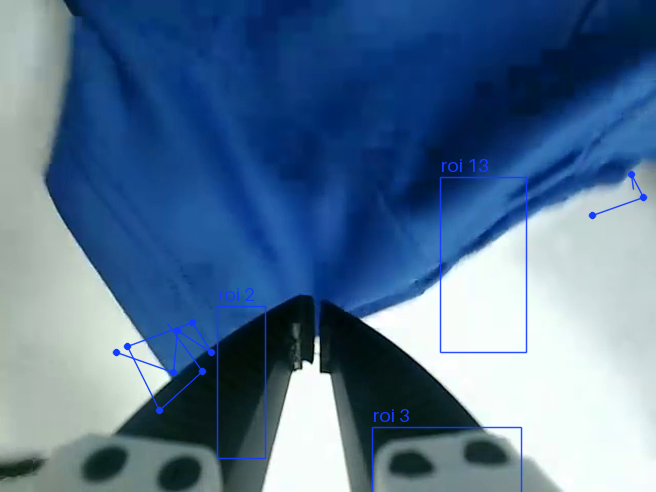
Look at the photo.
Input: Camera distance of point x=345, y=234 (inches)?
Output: 6.4
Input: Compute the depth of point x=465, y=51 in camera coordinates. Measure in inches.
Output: 5.8
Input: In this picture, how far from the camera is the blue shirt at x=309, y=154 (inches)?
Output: 6.2
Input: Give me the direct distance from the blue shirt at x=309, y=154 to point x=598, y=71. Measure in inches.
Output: 3.8
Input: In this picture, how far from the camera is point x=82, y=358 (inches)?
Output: 7.1
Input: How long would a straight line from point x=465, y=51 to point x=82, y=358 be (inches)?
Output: 7.0
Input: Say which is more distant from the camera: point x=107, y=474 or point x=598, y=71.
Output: point x=598, y=71
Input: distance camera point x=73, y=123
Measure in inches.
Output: 5.9
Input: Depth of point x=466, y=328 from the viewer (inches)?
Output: 7.2
